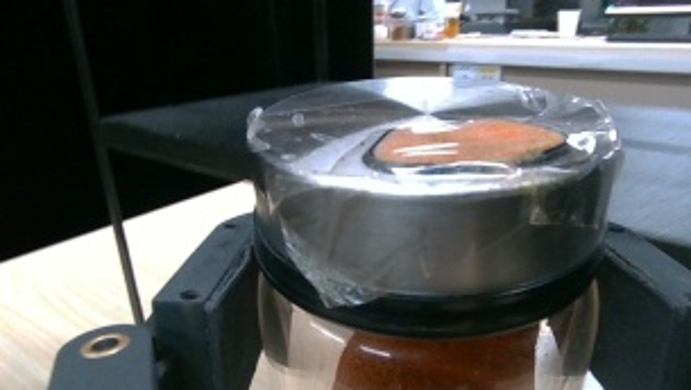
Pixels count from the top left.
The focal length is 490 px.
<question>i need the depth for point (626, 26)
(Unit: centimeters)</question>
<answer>~159.1 cm</answer>
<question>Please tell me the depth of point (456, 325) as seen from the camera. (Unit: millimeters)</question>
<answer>~67 mm</answer>
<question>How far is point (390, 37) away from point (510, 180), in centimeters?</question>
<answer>~164.7 cm</answer>
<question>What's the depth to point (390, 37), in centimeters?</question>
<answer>~162.4 cm</answer>
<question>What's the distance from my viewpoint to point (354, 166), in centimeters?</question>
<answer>~6.9 cm</answer>
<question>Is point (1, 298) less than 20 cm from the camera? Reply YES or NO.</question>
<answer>NO</answer>
